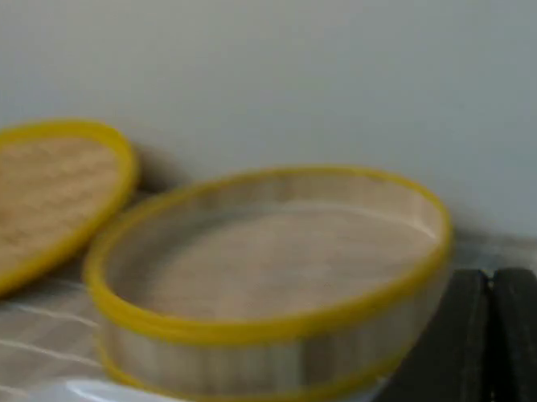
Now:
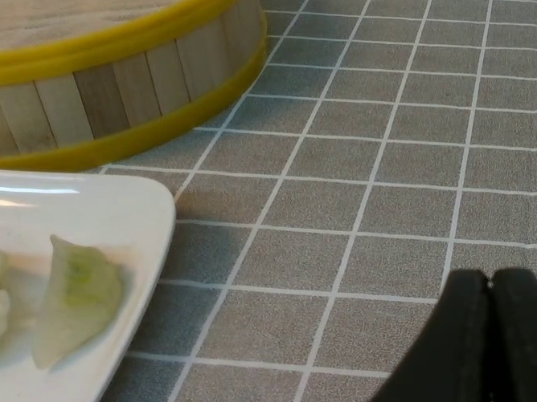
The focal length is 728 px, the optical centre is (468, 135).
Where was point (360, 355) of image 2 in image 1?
out of view
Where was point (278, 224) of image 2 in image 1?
out of view
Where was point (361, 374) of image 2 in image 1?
out of view
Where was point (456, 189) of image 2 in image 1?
out of view
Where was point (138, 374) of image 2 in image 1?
out of view
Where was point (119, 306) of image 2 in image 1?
out of view
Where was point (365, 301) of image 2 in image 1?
out of view
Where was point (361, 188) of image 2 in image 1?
out of view
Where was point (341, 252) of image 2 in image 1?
out of view
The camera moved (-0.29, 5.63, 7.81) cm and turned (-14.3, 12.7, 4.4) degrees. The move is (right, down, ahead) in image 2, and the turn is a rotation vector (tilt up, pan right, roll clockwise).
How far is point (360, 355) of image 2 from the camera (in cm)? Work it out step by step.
Match in image 1: out of view, so can't triangulate
Depth: about 28.4 cm
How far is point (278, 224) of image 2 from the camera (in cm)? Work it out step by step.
Match in image 1: out of view, so can't triangulate
Depth: about 34.9 cm
